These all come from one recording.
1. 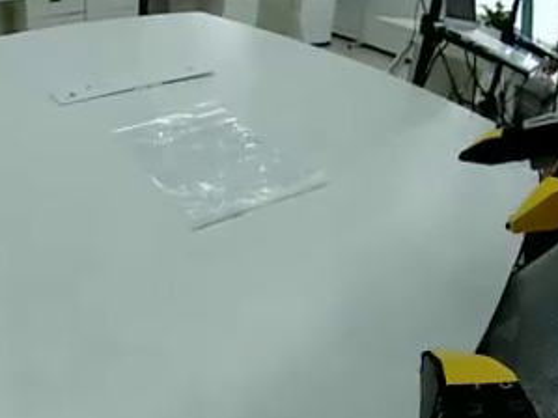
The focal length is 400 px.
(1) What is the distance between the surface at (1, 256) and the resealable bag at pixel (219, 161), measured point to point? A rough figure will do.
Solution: 258 millimetres.
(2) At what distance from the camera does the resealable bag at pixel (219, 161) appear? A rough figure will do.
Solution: 443 millimetres.
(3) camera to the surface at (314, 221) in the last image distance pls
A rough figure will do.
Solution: 386 millimetres.
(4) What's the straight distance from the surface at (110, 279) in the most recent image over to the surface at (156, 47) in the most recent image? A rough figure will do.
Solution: 698 millimetres.
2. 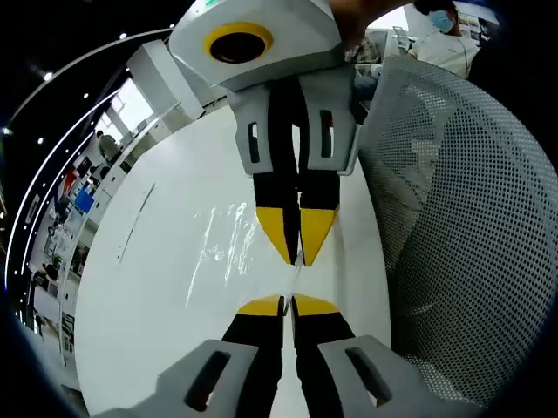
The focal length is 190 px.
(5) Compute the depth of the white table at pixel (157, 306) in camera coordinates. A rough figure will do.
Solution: 227 millimetres.
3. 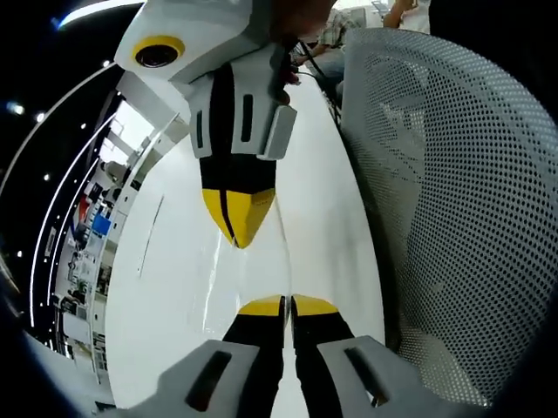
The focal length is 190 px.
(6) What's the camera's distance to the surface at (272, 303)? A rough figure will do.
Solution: 95 millimetres.
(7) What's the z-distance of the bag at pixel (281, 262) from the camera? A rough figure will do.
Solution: 215 millimetres.
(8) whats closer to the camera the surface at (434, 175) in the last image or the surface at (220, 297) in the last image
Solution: The surface at (434, 175) in the last image.
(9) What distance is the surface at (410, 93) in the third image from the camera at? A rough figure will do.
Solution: 107 millimetres.
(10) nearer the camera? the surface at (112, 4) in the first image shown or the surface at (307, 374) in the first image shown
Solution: The surface at (307, 374) in the first image shown.
